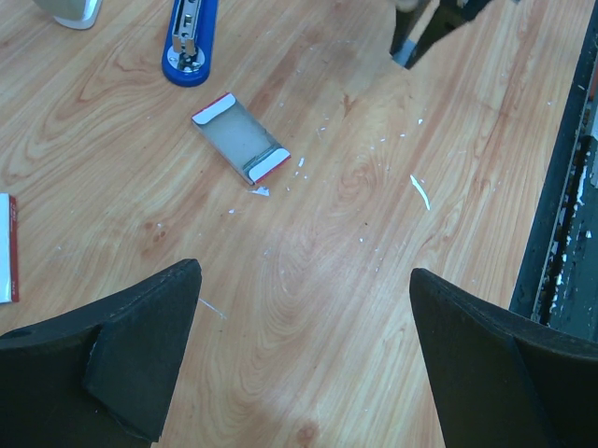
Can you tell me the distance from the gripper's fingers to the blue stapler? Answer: about 226 mm
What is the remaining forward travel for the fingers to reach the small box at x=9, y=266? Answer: about 36 mm
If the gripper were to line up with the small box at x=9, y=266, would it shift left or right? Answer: left
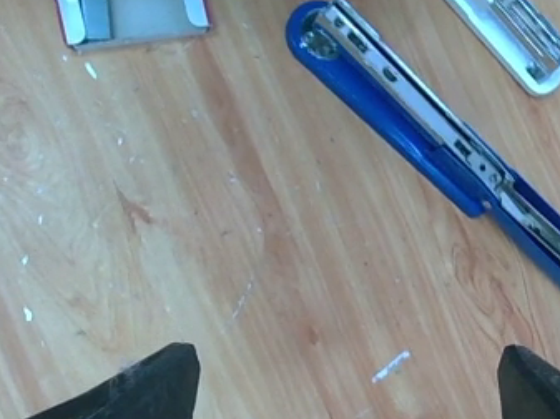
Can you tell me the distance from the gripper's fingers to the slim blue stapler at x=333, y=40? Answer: about 242 mm
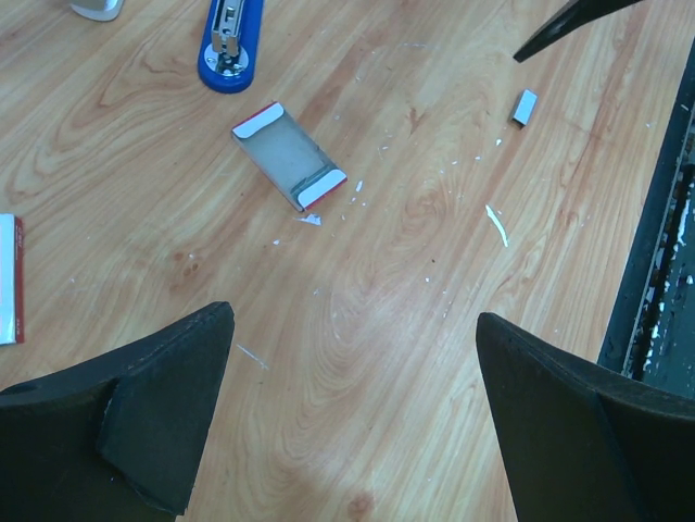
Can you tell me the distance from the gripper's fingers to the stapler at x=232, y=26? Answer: about 220 mm
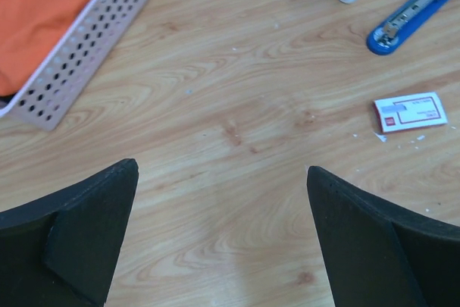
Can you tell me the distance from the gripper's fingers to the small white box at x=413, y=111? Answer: about 277 mm
